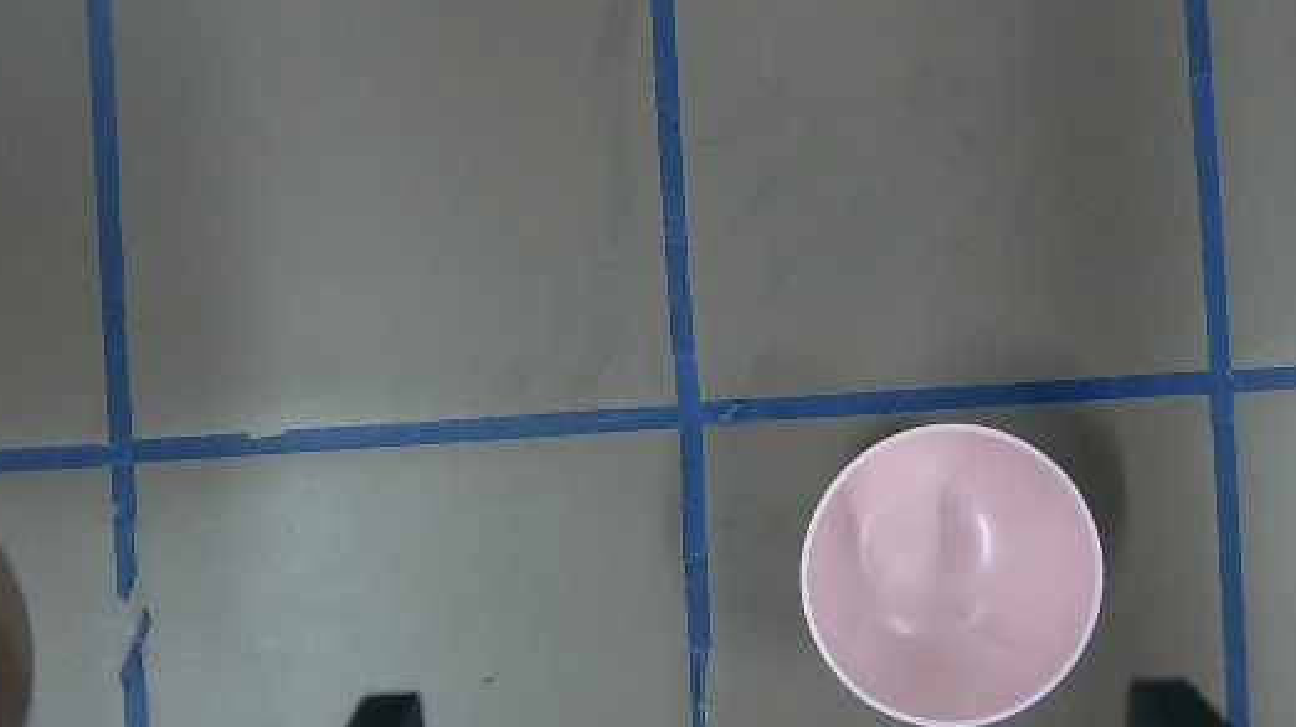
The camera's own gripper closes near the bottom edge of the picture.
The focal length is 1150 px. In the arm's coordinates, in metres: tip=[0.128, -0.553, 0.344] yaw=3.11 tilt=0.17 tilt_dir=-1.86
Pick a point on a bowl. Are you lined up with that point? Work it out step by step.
Bowl: at (952, 566)
Where the gripper would land: (685, 482)
Error right in the image ≈ 0.116 m
Error up in the image ≈ -0.040 m
Image right, in the arm's axes = (cos(yaw), sin(yaw)) = (cos(3.11), sin(3.11)) = (-1.000, 0.032)
Image up, in the arm's axes = (-sin(yaw), cos(yaw)) = (-0.032, -1.000)
Move = error right × image right + error up × image up = 0.116 × (-1.000, 0.032) + (-0.040) × (-0.032, -1.000) = (-0.115, 0.044) m
Goal = tip + move = (0.128, -0.553) + (-0.115, 0.044) = (0.013, -0.509) m
Length of the move = √((-0.115)² + 0.044²) = 0.123 m
Lined up (within 0.02 m)? 0.123 ≥ 0.02, so no
